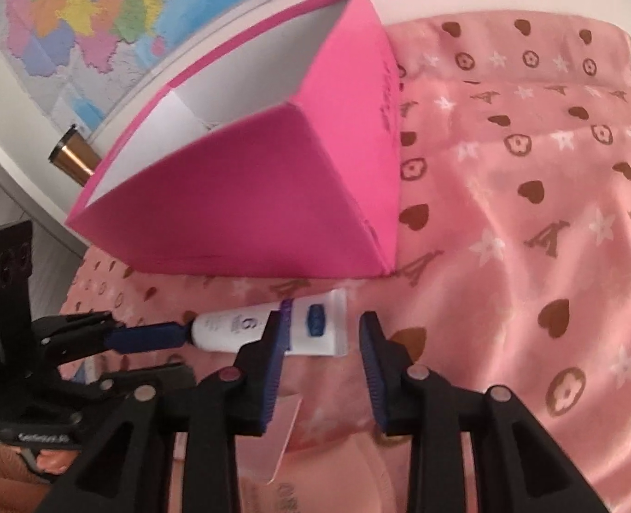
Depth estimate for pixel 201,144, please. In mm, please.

~82 mm

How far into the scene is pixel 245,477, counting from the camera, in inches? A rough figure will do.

~4 in

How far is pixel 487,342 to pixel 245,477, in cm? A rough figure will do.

~12 cm

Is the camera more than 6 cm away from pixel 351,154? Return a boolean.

true

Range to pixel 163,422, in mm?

~64 mm

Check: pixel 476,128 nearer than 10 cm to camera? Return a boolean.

false

